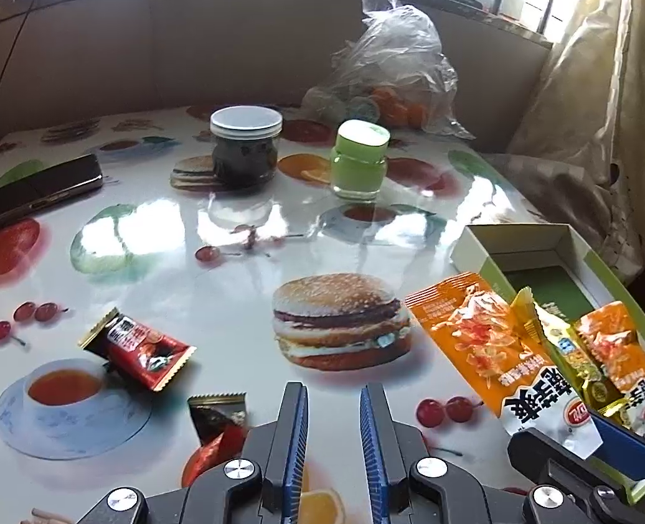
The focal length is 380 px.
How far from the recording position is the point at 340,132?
1.108 feet

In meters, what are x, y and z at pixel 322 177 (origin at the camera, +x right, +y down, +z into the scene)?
(0.000, -0.089, 0.394)

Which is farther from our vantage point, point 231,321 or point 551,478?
point 231,321

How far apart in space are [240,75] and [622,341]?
0.594 metres

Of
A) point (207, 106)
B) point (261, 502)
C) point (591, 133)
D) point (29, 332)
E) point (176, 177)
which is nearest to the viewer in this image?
point (261, 502)

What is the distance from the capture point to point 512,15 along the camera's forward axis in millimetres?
636

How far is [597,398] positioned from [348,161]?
278 mm

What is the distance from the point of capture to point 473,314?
0.609ft

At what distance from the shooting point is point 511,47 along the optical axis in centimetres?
61.3

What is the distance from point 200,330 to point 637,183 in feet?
2.413

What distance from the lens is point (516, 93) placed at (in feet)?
2.223

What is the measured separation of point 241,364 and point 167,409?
51 millimetres

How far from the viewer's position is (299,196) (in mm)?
359

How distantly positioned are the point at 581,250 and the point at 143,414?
0.392 metres

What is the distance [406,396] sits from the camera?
21.2cm

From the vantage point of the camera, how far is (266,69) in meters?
0.546

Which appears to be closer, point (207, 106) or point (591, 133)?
point (207, 106)

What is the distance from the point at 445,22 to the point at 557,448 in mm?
688

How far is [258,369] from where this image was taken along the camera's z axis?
21.4 cm

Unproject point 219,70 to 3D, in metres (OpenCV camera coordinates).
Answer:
(-0.158, -0.299, 0.527)

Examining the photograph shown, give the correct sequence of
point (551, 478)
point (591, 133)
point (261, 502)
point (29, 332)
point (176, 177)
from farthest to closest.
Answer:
point (591, 133), point (176, 177), point (29, 332), point (551, 478), point (261, 502)

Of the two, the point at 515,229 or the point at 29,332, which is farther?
the point at 515,229

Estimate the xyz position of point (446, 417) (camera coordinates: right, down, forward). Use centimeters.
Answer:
(7.3, 9.1, 20.4)
